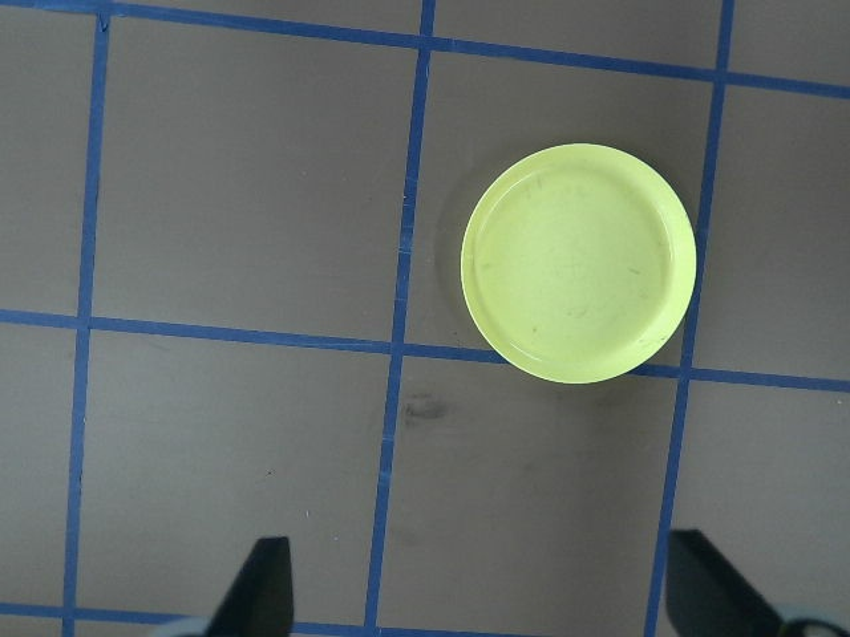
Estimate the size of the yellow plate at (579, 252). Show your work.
Real size ≈ 18.3 cm
Opposite edges: (494, 348), (662, 180)
Size in pixels = sqrt((662 - 494)^2 + (348 - 180)^2) = 238 px
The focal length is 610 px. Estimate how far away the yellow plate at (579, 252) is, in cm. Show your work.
Distance from the camera = focal length * real size / size in pixels = 610 * 18.3 / 238 = 46.9 cm
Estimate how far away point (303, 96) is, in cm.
46.8
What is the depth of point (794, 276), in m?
0.501
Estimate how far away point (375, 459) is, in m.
0.497
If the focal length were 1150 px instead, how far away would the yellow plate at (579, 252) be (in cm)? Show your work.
Distance from the camera = focal length * real size / size in pixels = 1150 * 18.3 / 238 = 88.4 cm
